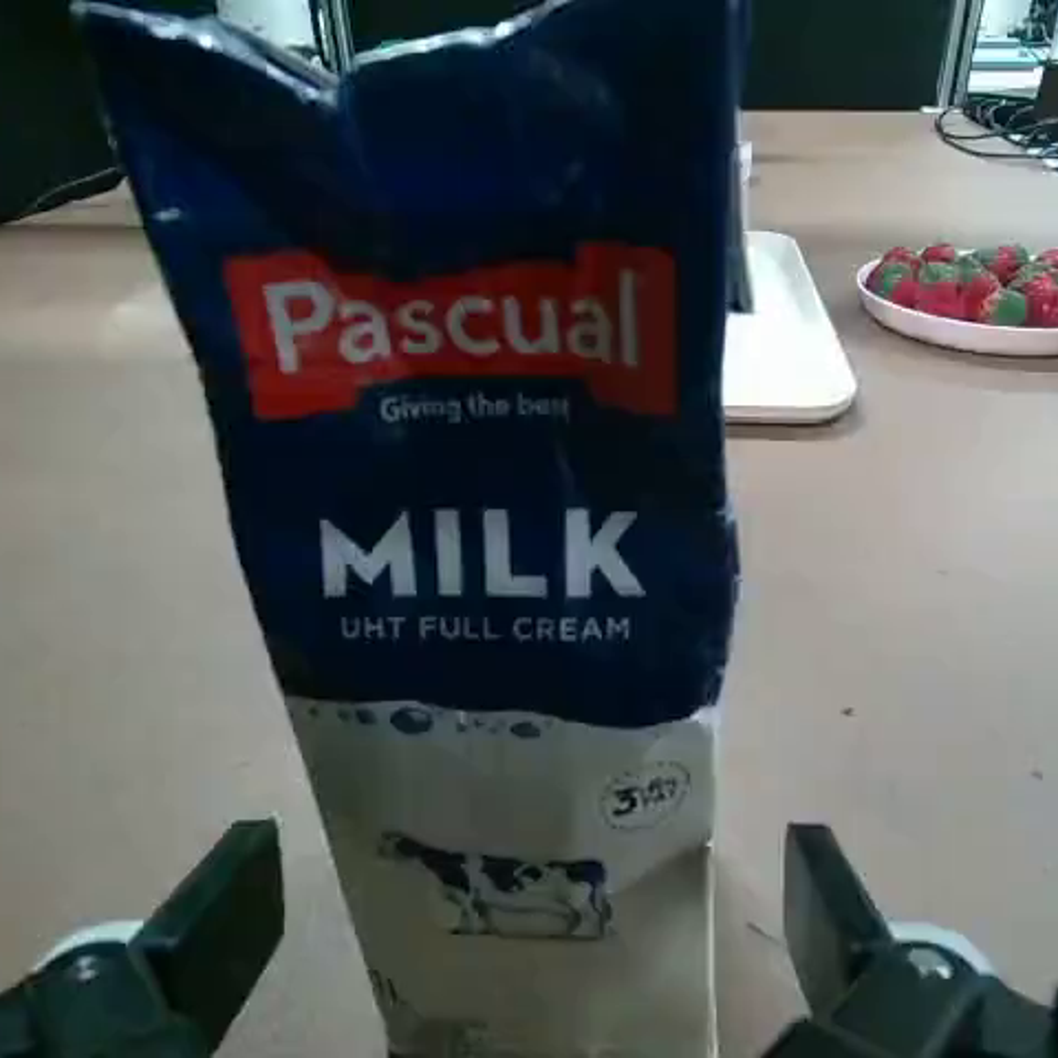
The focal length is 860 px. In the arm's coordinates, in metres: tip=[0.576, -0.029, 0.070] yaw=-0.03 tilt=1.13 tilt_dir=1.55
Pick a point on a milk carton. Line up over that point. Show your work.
Milk carton: pixel (508, 505)
Going straight down, the gripper lands at: (555, 1029)
Offset right in the picture ~ 0.000 m
Offset up in the picture ~ -0.011 m (as if seen from straight overhead; perspective puts the point's pixel above the landing spot)
Picture right, in the arm's axes = (cos(yaw), sin(yaw)) = (cos(-0.03), sin(-0.03)) = (1.000, -0.030)
Picture up, in the arm's axes = (-sin(yaw), cos(yaw)) = (0.030, 1.000)
Move = offset right * picture right + offset up * picture up = 0.000 * (1.000, -0.030) + (-0.011) * (0.030, 1.000) = (0.000, -0.011) m
Target = tip + move = (0.576, -0.029) + (0.000, -0.011) = (0.576, -0.040) m
Length of the move = sqrt(0.000**2 + (-0.011)**2) = 0.011 m
Already lined up (within 0.02 m)? 0.011 < 0.02, so yes
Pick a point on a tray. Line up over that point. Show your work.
Tray: pixel (787, 353)
Going straight down, the gripper lands at: (555, 1029)
Offset right in the picture ~ 0.131 m
Offset up in the picture ~ 0.402 m
Picture right, in the arm's axes = (cos(yaw), sin(yaw)) = (cos(-0.03), sin(-0.03)) = (1.000, -0.030)
Picture up, in the arm's axes = (-sin(yaw), cos(yaw)) = (0.030, 1.000)
Move = offset right * picture right + offset up * picture up = 0.131 * (1.000, -0.030) + 0.402 * (0.030, 1.000) = (0.143, 0.398) m
Target = tip + move = (0.576, -0.029) + (0.143, 0.398) = (0.719, 0.369) m
Length of the move = sqrt(0.143**2 + 0.398**2) = 0.423 m
Already lined up (within 0.02 m)? 0.423 >= 0.02, so no
